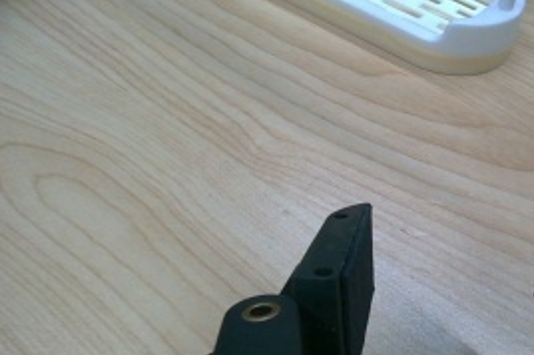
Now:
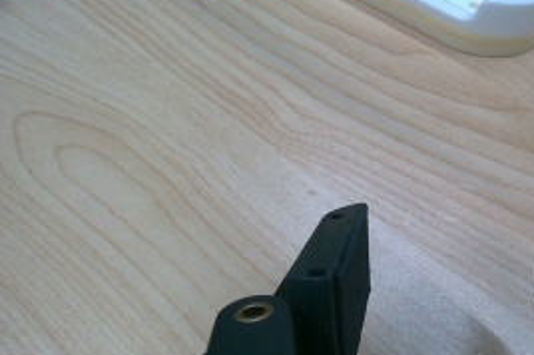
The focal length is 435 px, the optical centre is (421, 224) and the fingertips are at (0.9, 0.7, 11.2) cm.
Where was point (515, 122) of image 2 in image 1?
[483, 138]
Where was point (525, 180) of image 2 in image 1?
[492, 193]
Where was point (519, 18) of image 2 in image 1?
[484, 38]
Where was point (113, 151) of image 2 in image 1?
[91, 179]
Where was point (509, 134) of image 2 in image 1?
[477, 149]
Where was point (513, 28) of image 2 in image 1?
[479, 47]
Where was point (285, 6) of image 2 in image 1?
[260, 32]
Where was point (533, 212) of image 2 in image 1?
[500, 224]
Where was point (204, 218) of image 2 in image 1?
[180, 241]
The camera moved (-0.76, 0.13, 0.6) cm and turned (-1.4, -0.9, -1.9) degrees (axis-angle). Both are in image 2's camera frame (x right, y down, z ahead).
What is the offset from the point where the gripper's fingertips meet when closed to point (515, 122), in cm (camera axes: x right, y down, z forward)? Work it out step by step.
Match in image 1: (483, 138)
Lens distortion: small
With the camera's turn undone = (483, 138) rotated by (1.4, 0.9, 1.9) degrees = (493, 129)
Shift in x = 493 - 515 = -22 px
Pixels from centre = 493 - 421 = 72 px
Depth = (focal length * move right - pixels from centre * move ahead) / shift = (435 * (-0.76) - 72 * 0.6) / (-22) = (-330.6 - 43.2) / (-22) = -373.8 / (-22) = 17.0 cm
Right of the camera = (x - centre x) * depth / focal length = (515 - 421) * 17.0 / 435 = 3.7 cm
Down from the camera = (y - centre y) * depth / focal length = (122 - 224) * 17.0 / 435 = -4.0 cm
From the fingertips = (right, down, depth) - fingertips = (3.7, -4.0, 17.0) - (0.9, 0.7, 11.2) = (2.8, -4.7, 5.8) cm
Is that point where the fingertips would close? no
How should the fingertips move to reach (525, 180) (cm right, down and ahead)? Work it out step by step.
Match in image 1: (492, 193)
Lens distortion: small
With the camera's turn undone = (492, 193) rotated by (1.4, 0.9, 1.9) degrees = (500, 185)
Shift in x = 500 - 525 = -25 px
Pixels from centre = 500 - 421 = 79 px
Depth = (focal length * move right - pixels from centre * move ahead) / shift = (435 * (-0.76) - 79 * 0.6) / (-25) = (-330.6 - 47.4) / (-25) = -378 / (-25) = 15.1 cm
Right of the camera = (x - centre x) * depth / focal length = (525 - 421) * 15.1 / 435 = 3.6 cm
Down from the camera = (y - centre y) * depth / focal length = (180 - 224) * 15.1 / 435 = -1.5 cm
From the fingertips = (right, down, depth) - fingertips = (3.6, -1.5, 15.1) - (0.9, 0.7, 11.2) = (2.7, -2.2, 3.9) cm
Is that point where the fingertips would close? no
